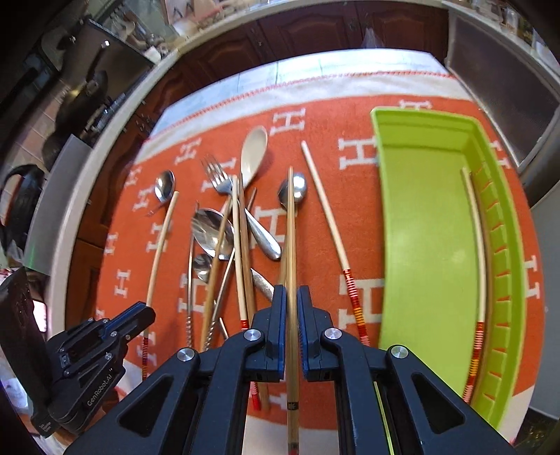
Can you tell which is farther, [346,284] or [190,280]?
[190,280]

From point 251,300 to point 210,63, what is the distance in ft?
3.19

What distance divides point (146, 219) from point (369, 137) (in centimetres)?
33.6

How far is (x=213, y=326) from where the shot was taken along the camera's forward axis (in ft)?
0.62

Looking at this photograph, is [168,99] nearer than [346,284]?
No

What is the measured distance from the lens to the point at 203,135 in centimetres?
30.8

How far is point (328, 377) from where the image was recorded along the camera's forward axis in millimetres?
69

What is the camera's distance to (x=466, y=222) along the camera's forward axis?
149 mm

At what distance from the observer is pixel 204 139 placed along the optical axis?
0.30m

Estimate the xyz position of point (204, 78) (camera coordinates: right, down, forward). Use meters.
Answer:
(-0.380, -0.721, 0.712)

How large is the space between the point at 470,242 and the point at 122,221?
0.51m

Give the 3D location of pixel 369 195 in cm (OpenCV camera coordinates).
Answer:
(7.4, -4.0, 18.9)

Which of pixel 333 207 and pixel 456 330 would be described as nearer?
pixel 456 330

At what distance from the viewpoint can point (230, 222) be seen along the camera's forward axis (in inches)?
8.52

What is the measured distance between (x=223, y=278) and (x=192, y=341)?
0.270 feet

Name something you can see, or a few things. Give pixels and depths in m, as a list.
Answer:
- steel spoon (164, 186): 0.284 m
- orange cloth (315, 116): 0.244 m
- plain bamboo chopstick (291, 245): 0.144 m
- green tray (430, 217): 0.163 m
- cream spoon (253, 154): 0.229 m
- fork (217, 179): 0.257 m

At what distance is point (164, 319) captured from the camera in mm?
217

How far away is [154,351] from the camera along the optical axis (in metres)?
0.21
